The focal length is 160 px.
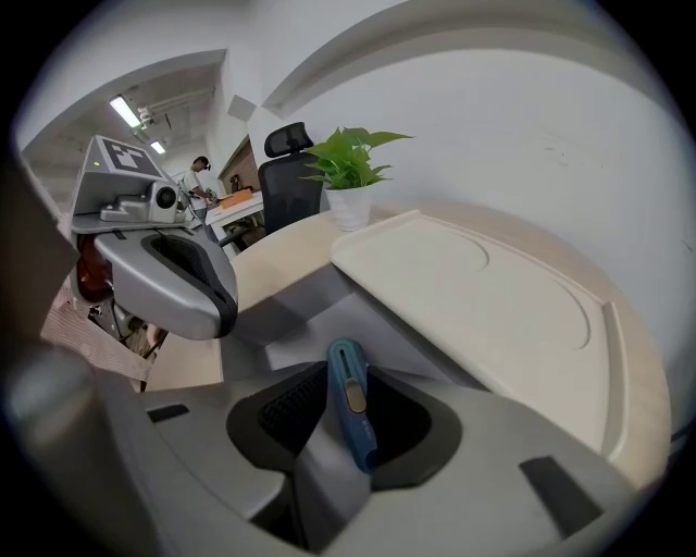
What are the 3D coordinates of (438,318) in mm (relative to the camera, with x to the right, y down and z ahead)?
(53, 22, 91)

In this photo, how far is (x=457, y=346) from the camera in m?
0.075

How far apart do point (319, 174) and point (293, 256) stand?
2.524ft

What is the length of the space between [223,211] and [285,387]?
1358 mm

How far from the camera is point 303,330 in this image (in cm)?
17.0

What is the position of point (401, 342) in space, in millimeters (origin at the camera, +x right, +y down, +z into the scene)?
(48, 57, 146)

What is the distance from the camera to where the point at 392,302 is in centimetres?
10.6

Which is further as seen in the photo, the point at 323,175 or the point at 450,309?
the point at 323,175

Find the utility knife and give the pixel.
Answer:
(350, 411)

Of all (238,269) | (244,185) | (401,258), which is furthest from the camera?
(244,185)

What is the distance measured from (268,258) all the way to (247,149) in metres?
2.621

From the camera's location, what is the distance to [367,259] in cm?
14.4

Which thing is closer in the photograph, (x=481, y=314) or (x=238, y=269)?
(x=481, y=314)

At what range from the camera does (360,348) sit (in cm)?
13.5

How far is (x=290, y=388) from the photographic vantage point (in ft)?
0.223

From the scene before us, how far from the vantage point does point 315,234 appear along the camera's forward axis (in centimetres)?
39.5

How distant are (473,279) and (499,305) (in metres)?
0.029

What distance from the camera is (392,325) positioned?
0.160m
